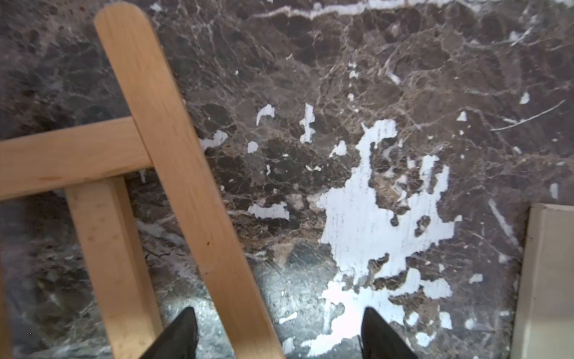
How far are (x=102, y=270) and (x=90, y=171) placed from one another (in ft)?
0.14

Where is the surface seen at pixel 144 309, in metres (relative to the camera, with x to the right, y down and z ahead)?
(-0.066, 0.057, 0.108)

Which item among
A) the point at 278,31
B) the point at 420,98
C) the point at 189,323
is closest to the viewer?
the point at 189,323

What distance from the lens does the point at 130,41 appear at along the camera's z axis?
0.09 metres

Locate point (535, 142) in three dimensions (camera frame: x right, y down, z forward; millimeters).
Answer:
(175, -24, 175)

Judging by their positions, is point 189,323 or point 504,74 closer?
point 189,323

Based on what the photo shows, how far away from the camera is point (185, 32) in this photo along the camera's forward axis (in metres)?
0.12

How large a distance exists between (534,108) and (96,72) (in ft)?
0.89

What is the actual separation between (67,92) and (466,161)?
23.0cm

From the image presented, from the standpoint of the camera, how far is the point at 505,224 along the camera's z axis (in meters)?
0.17

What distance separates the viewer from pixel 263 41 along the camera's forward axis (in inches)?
5.06

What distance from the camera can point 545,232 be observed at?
16.9 cm

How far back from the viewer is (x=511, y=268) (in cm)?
17.7

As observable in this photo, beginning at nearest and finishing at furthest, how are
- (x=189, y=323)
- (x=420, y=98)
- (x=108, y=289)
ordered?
(x=189, y=323) → (x=108, y=289) → (x=420, y=98)

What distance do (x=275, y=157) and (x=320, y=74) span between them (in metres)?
0.05

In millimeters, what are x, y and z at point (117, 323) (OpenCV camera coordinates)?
(-77, 61, 105)

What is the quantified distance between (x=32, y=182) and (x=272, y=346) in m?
0.11

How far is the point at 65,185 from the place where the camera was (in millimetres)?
88

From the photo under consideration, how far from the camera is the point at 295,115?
0.14 m

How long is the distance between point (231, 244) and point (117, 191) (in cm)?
5.8

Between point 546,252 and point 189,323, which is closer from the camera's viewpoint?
point 189,323

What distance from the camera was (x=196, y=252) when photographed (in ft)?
0.32
